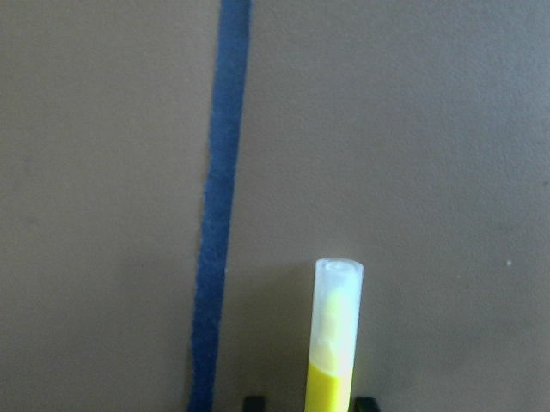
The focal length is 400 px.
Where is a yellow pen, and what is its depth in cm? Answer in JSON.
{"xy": [339, 276], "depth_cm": 13.5}
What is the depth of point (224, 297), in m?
0.143
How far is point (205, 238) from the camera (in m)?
0.138
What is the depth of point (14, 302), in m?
0.142
